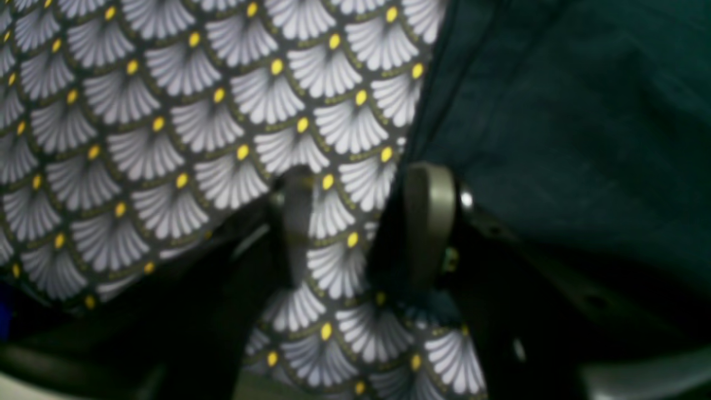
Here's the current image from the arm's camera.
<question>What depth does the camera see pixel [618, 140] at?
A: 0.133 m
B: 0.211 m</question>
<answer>A: 0.133 m</answer>
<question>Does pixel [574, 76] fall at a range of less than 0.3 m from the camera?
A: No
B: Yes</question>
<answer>B: Yes</answer>
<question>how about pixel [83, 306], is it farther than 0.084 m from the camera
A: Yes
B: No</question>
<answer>A: Yes</answer>
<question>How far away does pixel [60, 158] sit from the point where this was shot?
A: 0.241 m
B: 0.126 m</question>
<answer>B: 0.126 m</answer>
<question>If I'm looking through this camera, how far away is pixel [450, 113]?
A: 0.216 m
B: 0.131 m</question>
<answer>B: 0.131 m</answer>
